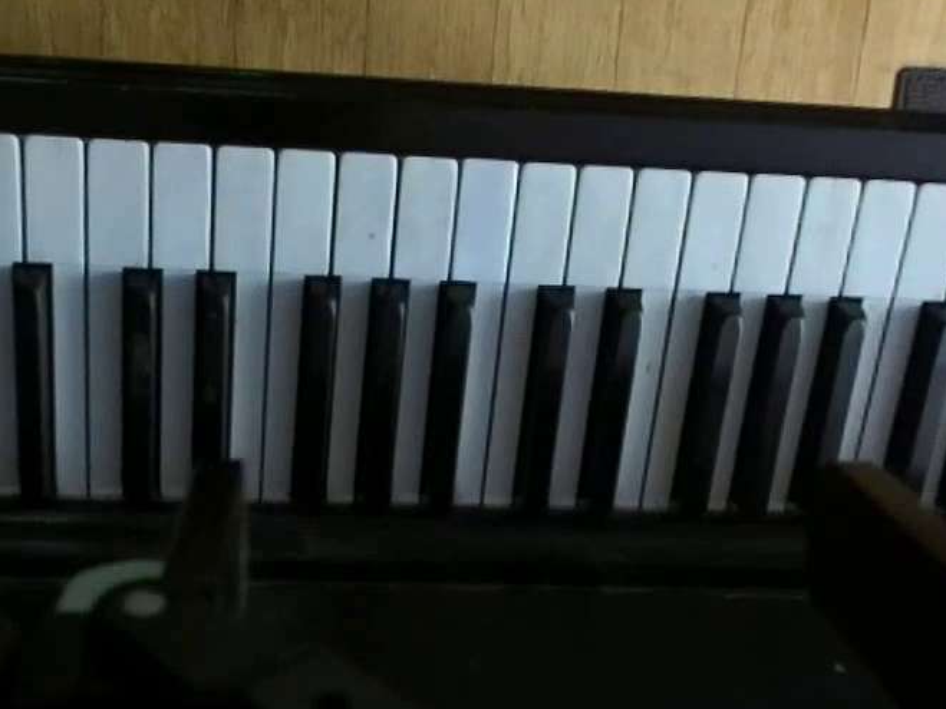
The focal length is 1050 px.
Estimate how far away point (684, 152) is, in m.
0.41
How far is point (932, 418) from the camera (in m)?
0.45
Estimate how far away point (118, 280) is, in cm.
41.0
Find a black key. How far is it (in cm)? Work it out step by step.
Position in the image: (783, 322)
Opposite edges: (747, 513), (788, 294)
Apparent size = √((788 - 747)² + (513 - 294)²) = 223 px
True size ≈ 9.5 cm
Depth = focal length × true size / apparent size = 1050 × 9.5 / 223 = 44.7 cm
